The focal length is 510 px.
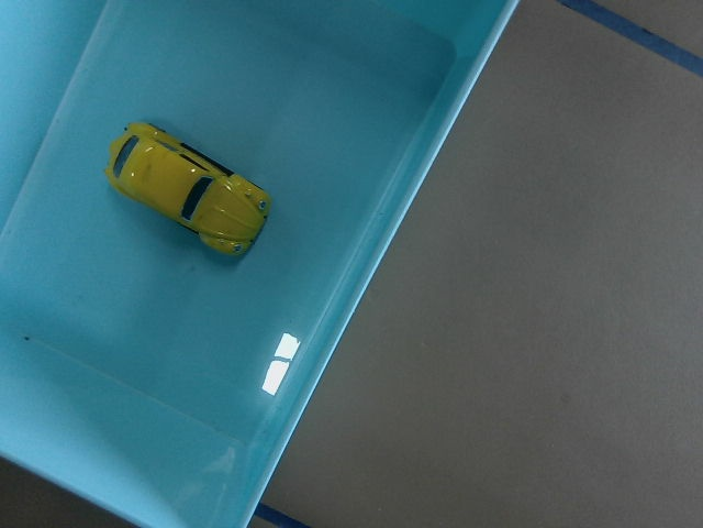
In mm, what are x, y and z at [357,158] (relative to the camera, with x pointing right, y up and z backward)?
(3, 68, -336)

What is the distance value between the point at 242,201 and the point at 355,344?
0.121 m

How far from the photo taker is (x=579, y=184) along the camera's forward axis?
335 mm

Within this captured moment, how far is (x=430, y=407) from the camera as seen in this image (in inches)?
13.69

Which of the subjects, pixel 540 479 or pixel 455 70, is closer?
pixel 455 70

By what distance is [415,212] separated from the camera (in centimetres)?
33.9

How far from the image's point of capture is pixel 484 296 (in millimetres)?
342

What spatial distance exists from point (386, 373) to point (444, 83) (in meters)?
0.197

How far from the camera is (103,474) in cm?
26.3

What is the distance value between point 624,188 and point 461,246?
113 millimetres

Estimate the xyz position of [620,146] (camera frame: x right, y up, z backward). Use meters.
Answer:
(0.175, 0.076, -0.333)

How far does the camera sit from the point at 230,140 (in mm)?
338

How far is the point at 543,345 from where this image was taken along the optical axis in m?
0.344

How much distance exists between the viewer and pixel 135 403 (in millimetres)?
336

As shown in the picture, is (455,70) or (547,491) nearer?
(455,70)

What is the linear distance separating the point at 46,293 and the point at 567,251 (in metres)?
0.353

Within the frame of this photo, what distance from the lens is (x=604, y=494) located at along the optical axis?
0.349m

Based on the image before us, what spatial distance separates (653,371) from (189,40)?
38.0cm

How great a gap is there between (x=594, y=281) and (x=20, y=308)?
1.279ft

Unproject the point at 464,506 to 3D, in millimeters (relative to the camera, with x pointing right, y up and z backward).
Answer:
(77, -169, -352)
